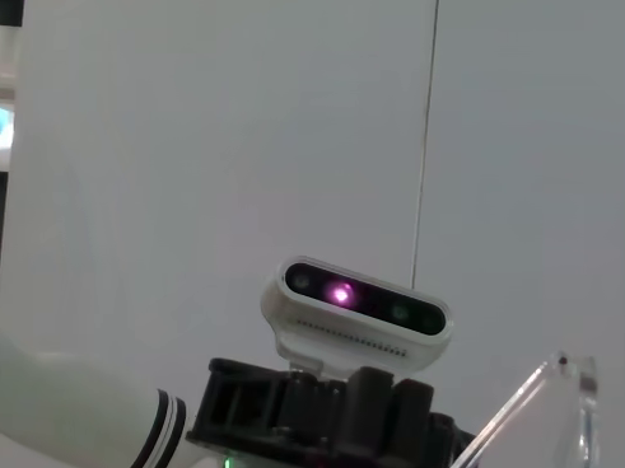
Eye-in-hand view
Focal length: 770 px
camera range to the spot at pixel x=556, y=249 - 0.735 meters
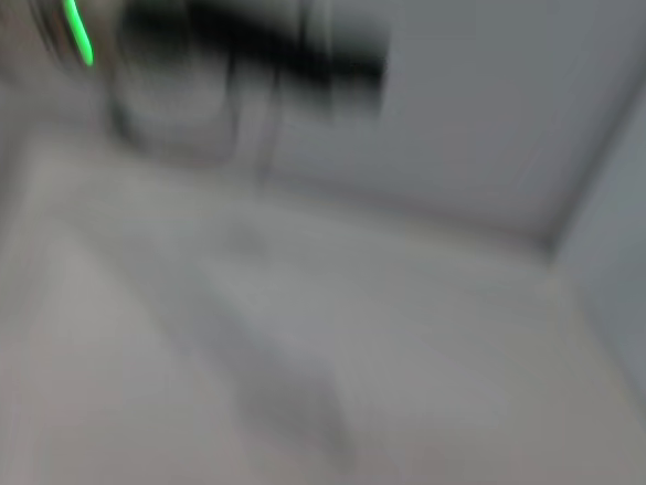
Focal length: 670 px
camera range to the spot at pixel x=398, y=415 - 0.472 meters
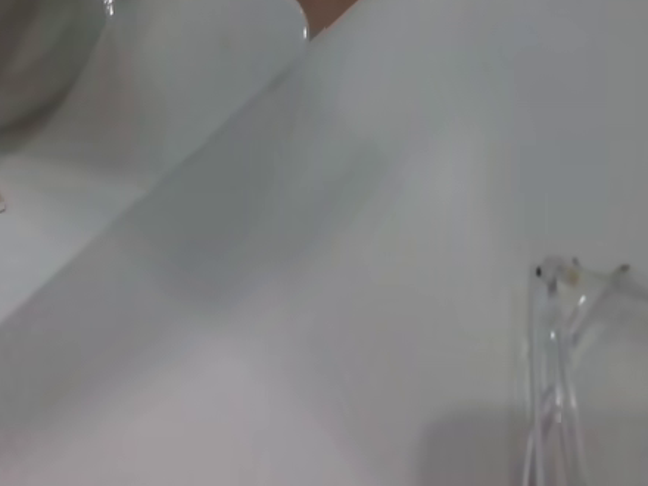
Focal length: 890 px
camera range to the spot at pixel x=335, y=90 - 0.211 meters
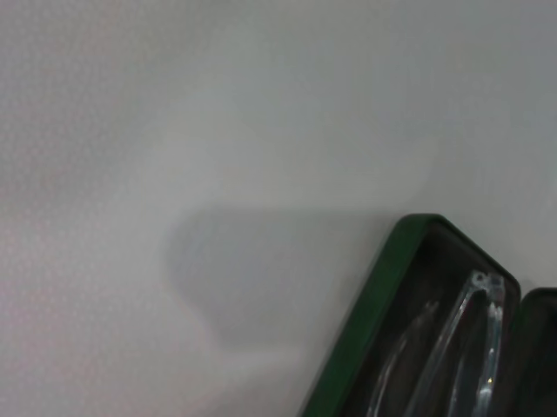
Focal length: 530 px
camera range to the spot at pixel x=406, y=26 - 0.208 meters
